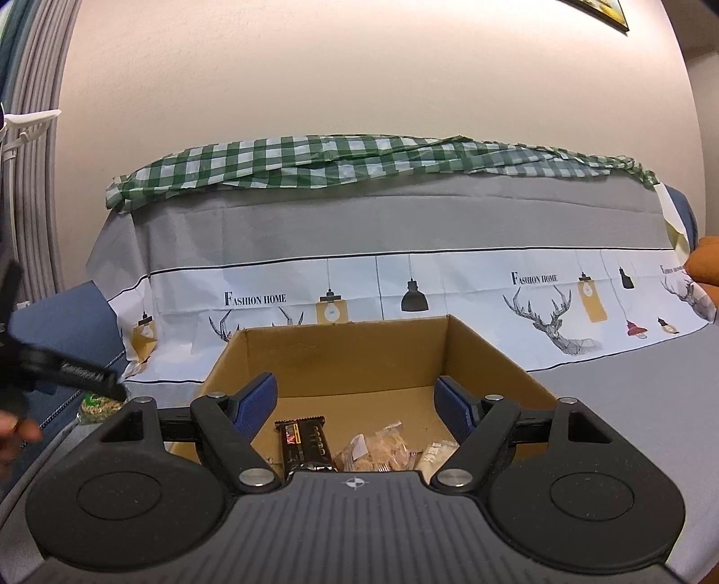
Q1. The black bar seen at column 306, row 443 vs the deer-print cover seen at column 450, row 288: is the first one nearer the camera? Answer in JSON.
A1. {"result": true}

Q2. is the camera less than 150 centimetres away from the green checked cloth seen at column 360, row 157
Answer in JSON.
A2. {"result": true}

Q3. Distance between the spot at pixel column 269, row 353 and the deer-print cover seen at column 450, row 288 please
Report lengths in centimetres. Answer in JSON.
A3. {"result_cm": 40.6}

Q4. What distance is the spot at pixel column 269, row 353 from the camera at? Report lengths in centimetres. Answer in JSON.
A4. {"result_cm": 41.2}

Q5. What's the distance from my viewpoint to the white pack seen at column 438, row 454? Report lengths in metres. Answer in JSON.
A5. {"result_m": 0.273}

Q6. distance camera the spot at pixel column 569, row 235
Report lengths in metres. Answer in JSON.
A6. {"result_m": 0.706}

